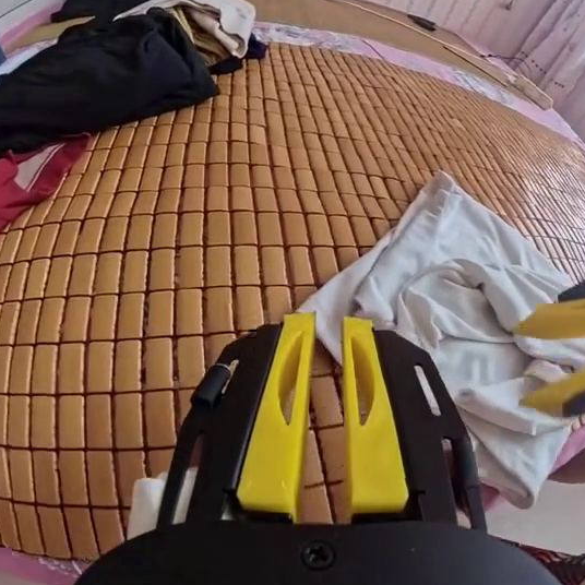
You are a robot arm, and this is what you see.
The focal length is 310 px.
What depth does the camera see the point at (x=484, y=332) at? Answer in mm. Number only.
271
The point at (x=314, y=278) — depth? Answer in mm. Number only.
280
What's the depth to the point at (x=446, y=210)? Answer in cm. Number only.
34.9
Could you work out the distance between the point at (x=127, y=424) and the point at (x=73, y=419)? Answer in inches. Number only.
1.8
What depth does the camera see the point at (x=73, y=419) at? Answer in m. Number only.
0.189
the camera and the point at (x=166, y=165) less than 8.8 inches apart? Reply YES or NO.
NO
